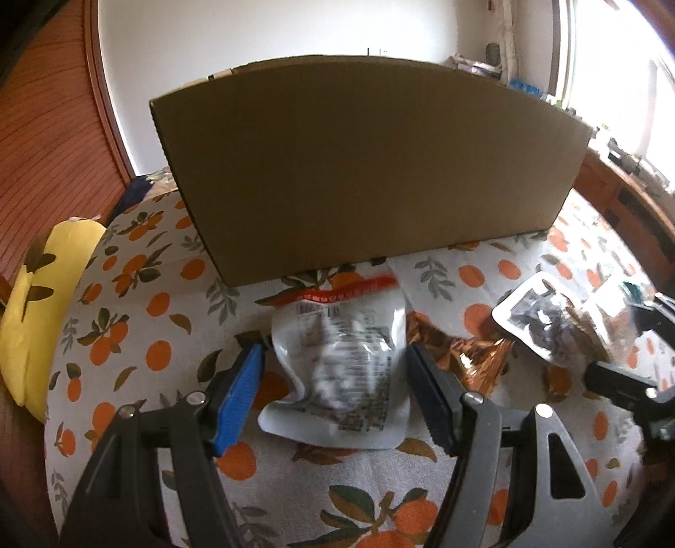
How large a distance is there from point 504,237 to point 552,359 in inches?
4.74

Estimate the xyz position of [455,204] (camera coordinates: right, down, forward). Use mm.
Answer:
(75, -47, 146)

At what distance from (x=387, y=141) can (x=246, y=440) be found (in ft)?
0.506

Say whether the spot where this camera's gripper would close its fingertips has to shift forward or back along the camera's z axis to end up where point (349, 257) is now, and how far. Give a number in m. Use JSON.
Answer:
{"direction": "forward", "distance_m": 0.033}

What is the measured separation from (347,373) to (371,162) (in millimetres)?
95

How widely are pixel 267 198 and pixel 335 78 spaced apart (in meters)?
0.063

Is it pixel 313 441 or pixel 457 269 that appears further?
pixel 457 269

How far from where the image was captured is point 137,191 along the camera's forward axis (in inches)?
26.97

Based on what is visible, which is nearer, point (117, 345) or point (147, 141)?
point (117, 345)

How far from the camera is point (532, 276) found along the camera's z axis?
15.9 cm

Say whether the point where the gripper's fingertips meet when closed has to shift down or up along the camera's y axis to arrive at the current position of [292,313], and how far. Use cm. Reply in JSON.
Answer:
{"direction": "up", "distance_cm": 1.8}

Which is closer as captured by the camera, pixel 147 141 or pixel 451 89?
pixel 451 89

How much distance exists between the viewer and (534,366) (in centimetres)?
11.6

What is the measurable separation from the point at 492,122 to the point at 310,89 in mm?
97

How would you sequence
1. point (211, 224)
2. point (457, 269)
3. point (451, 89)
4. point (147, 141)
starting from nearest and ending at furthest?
point (451, 89) → point (211, 224) → point (457, 269) → point (147, 141)

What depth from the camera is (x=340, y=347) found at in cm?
10.7

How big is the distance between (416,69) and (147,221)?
10.96 inches

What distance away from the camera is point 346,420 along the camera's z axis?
99mm

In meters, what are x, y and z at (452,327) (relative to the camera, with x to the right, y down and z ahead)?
(0.068, 0.028, 0.138)

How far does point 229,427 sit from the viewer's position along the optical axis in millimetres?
70

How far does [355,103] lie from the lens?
0.287ft

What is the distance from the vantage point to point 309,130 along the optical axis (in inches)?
3.68

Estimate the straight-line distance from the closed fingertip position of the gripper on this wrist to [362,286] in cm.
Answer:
3.4

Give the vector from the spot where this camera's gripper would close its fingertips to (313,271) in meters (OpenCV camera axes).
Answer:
(-0.014, -0.040, 0.036)

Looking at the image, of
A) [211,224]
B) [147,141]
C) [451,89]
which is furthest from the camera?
[147,141]

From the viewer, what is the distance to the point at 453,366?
0.350ft

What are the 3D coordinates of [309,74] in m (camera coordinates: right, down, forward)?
(-0.010, -0.076, 0.074)
